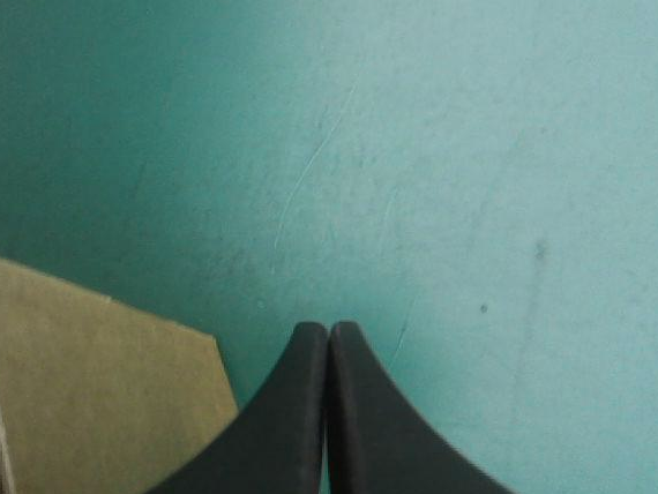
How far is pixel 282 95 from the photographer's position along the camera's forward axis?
28.2 cm

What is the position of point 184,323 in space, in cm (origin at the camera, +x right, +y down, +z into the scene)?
(-6.9, 3.6, 27.2)

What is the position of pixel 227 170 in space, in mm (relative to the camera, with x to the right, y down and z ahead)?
(-50, -38, 279)

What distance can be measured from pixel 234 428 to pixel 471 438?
0.670 feet

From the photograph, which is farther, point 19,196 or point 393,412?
point 19,196

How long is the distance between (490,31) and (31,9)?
237 millimetres

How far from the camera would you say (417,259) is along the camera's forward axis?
0.270 m

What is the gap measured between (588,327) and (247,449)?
22.7 cm

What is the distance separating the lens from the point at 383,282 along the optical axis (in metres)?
0.270

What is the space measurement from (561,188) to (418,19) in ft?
0.359

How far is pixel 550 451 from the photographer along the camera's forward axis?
0.258 m

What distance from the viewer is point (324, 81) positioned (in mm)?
282

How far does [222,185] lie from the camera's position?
278 millimetres

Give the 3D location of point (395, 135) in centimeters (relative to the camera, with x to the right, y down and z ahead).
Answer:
(3.3, -5.5, 27.7)

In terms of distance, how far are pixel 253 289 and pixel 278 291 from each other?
12 mm

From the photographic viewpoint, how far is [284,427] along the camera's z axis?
81 mm

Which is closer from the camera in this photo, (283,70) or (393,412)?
(393,412)

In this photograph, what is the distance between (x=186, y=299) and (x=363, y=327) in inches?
3.34

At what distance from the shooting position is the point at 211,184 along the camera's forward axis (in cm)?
27.9

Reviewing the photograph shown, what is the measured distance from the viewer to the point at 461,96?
0.913ft
